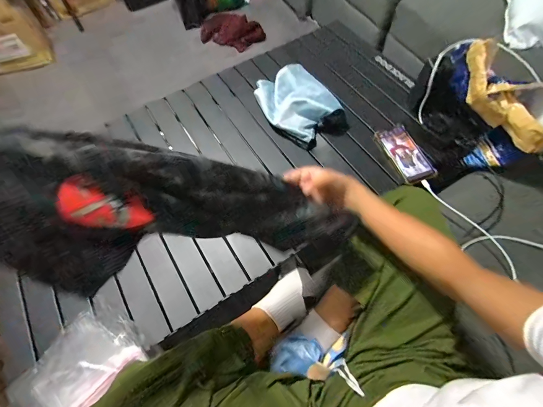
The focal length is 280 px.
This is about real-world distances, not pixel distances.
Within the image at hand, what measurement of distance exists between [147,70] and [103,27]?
1.129 feet

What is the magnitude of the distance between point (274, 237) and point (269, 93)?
20.18 inches

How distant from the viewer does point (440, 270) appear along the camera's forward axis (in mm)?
401

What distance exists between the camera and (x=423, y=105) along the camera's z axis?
2.243 feet

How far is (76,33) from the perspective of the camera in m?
1.820

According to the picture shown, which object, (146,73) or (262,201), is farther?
(146,73)

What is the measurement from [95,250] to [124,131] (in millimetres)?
585

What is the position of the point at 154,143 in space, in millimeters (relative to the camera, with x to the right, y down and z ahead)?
(-304, -156, 724)

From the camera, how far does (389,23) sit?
3.889 feet

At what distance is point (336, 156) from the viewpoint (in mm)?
709

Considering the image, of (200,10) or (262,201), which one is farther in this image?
(200,10)

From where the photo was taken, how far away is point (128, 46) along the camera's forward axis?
75.47 inches

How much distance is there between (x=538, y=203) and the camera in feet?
2.186

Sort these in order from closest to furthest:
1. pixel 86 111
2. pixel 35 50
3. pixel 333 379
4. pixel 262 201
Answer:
1. pixel 262 201
2. pixel 333 379
3. pixel 86 111
4. pixel 35 50

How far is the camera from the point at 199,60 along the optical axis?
1896 millimetres

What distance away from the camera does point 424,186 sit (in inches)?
25.76

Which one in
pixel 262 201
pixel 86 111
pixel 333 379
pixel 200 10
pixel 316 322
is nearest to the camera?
pixel 262 201

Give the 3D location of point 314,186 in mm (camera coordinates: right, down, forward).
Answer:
(73, -28, 466)

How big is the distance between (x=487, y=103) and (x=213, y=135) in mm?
651

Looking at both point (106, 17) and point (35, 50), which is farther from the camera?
point (106, 17)

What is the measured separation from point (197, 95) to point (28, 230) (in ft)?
2.213

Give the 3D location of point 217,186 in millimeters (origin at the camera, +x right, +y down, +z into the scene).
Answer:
(-61, -20, 318)

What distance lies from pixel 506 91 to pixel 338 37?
492 millimetres
